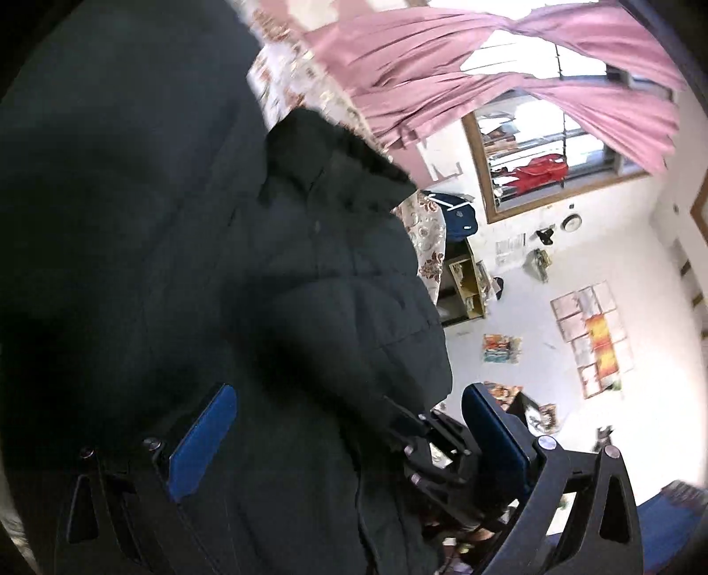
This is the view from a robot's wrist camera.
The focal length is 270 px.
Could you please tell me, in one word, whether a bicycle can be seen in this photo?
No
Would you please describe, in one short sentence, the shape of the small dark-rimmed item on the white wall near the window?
It is round.
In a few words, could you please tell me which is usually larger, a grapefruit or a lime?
A grapefruit is larger.
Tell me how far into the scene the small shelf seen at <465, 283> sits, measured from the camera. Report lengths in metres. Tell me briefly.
Maybe 1.74 m.
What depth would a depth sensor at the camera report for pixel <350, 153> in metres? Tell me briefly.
That's 0.34 m.
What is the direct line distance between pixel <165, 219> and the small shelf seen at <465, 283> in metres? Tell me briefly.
~1.86 m
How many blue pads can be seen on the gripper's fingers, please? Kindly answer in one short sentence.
Two blue pads can be seen on the gripper's fingers.
